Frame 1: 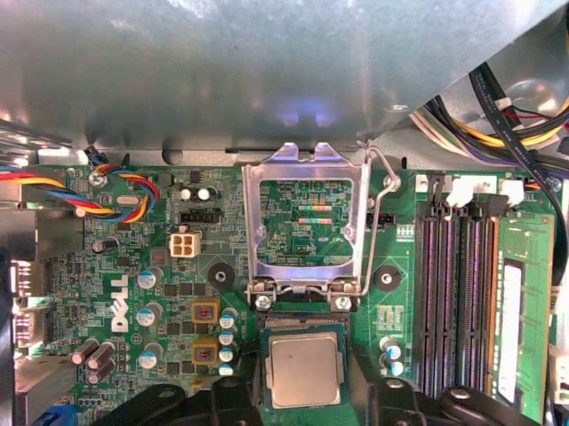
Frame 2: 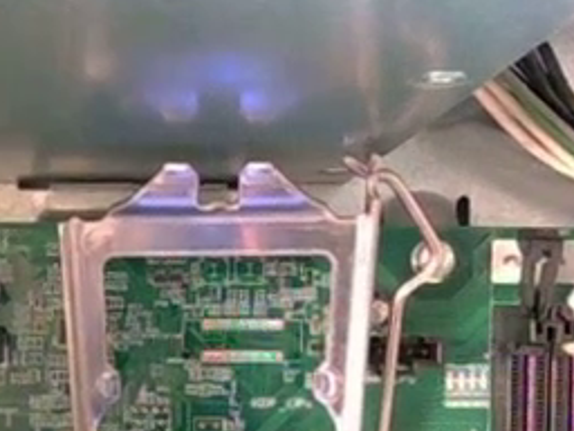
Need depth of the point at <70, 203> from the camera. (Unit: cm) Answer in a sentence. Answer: Seen from the camera, the point at <70, 203> lies at a depth of 16.6cm.
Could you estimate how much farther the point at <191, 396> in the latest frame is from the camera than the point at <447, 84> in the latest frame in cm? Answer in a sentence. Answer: Compared with the point at <447, 84> in the latest frame, the point at <191, 396> in the latest frame is farther from the lens by 5.5cm.
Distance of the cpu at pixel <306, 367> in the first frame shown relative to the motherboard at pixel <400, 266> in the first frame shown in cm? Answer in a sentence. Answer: The distance from the motherboard at pixel <400, 266> in the first frame shown to the cpu at pixel <306, 367> in the first frame shown is 6.1cm.
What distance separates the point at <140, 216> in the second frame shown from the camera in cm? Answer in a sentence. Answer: Looking through the camera, the point at <140, 216> in the second frame shown is about 13.2cm away.
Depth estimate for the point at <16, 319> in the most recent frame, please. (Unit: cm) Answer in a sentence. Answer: The point at <16, 319> in the most recent frame appears at a camera distance of 15.5cm.
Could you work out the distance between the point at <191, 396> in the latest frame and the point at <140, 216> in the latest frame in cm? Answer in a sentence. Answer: Measured point to point, the point at <191, 396> in the latest frame and the point at <140, 216> in the latest frame are 4.1cm apart.
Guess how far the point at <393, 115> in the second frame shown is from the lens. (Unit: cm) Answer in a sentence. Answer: The camera depth at the point at <393, 115> in the second frame shown is 11.7cm.
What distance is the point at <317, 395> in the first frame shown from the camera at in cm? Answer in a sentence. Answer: The z-distance from the camera to the point at <317, 395> in the first frame shown is 15.3cm.
